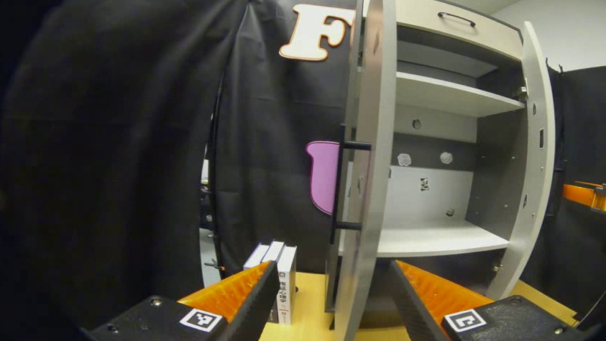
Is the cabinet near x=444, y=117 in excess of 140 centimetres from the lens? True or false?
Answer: False
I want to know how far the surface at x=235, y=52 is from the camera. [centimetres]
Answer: Around 72.9 centimetres
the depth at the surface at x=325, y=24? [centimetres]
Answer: Around 71.0 centimetres
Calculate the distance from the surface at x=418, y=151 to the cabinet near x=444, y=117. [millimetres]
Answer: Around 169 millimetres
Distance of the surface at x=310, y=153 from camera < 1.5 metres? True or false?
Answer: True
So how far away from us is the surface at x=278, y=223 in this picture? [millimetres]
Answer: Around 841 millimetres
